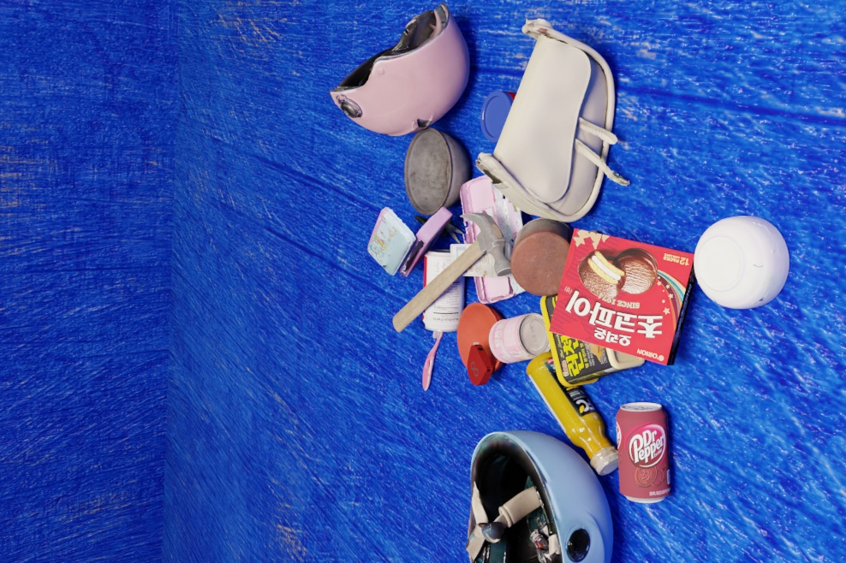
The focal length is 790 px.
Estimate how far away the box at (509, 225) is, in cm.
121.5
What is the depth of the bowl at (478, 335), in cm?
126.8
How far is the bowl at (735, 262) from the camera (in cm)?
87.1
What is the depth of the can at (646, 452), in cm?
98.3
